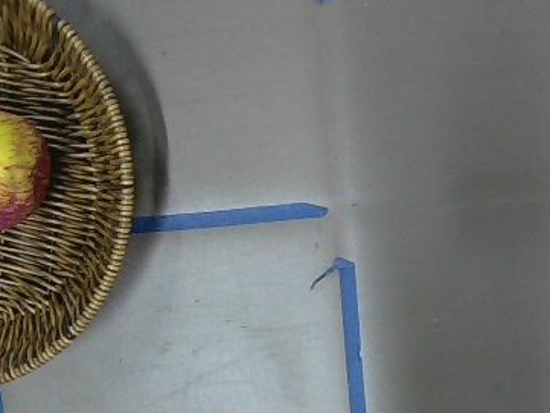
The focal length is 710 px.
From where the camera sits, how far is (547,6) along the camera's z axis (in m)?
0.402

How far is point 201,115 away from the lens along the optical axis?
1.444ft

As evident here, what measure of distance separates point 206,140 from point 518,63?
189mm

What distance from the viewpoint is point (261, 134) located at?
0.435m

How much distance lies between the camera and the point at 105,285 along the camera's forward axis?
424mm

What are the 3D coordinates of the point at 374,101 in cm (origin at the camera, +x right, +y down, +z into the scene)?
(5.8, -6.2, 42.2)

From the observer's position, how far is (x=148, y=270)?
1.485 ft

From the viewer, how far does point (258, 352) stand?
0.445 m

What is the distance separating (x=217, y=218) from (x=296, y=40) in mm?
116

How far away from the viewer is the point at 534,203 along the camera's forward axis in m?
0.411

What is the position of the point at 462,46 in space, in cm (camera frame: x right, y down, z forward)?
(10.8, -9.2, 41.2)

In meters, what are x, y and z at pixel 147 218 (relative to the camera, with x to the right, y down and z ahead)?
(-0.079, 0.008, 0.451)

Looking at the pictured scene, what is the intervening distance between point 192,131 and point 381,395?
20.0cm

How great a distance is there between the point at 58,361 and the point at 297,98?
0.748ft

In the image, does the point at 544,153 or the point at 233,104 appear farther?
the point at 233,104

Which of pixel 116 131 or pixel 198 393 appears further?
pixel 198 393

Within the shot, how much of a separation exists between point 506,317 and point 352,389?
0.345ft

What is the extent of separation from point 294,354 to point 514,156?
180 millimetres

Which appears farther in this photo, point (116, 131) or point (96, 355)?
point (96, 355)

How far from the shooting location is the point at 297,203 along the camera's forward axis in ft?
1.425

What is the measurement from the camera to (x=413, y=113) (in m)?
0.419
